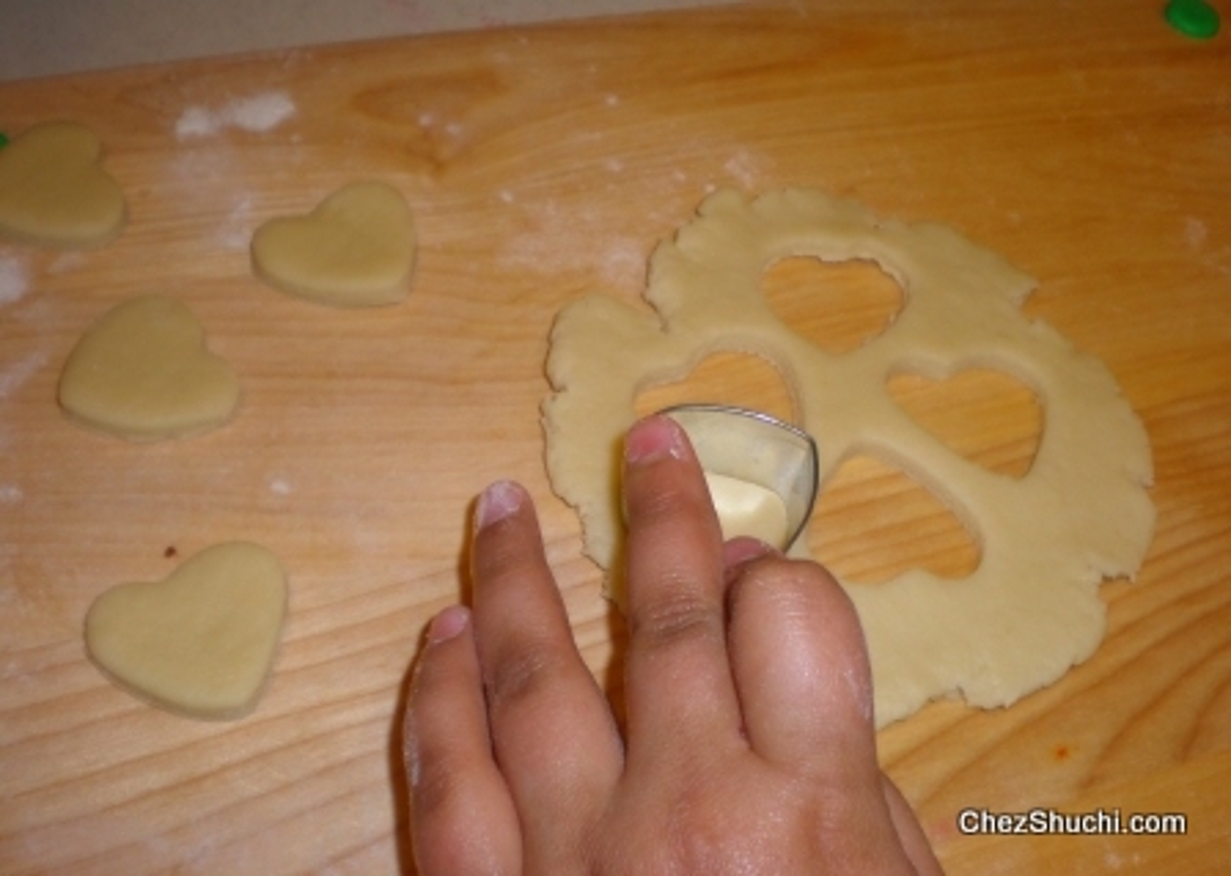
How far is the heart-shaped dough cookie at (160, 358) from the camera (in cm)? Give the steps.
Opposite edges: (57, 386), (239, 386)
True size ≈ 4.9 cm
Apparent size = 239 - 57 = 182 px
Focal length ≈ 1130 px
Distance = focal length × true size / apparent size = 1130 × 4.9 / 182 = 30.4 cm
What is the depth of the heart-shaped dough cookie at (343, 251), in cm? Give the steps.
Opposite edges: (250, 243), (415, 243)
True size ≈ 4.8 cm
Apparent size = 415 - 250 = 165 px
Distance = focal length × true size / apparent size = 1130 × 4.8 / 165 = 32.9 cm
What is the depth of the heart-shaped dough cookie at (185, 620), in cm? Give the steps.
Opposite edges: (84, 630), (281, 630)
True size ≈ 4.8 cm
Apparent size = 281 - 84 = 197 px
Distance = focal length × true size / apparent size = 1130 × 4.8 / 197 = 27.5 cm
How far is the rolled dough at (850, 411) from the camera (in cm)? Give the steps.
Opposite edges: (547, 461), (1153, 461)
True size ≈ 17.3 cm
Apparent size = 1153 - 547 = 606 px
Distance = focal length × true size / apparent size = 1130 × 17.3 / 606 = 32.3 cm
